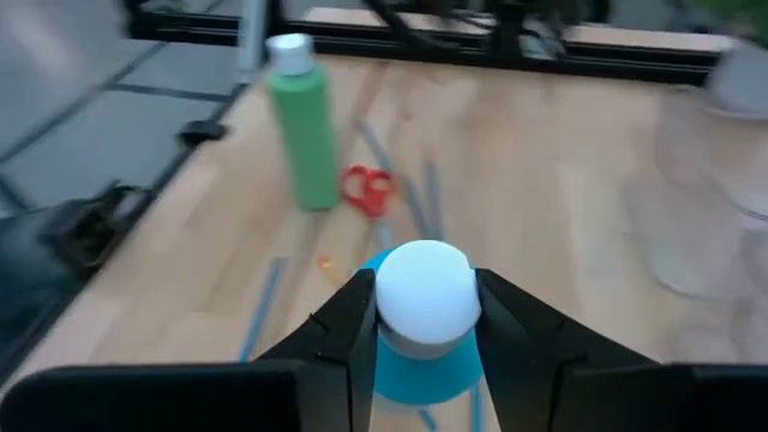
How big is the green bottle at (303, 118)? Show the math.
True size ≈ 16.4 cm
Endpoints: (287, 33), (322, 209)
Size in the image = √((322 - 287)² + (209 - 33)²) = 179 px
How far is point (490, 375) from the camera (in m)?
0.09
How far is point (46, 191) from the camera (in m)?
1.65
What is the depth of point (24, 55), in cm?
246.8
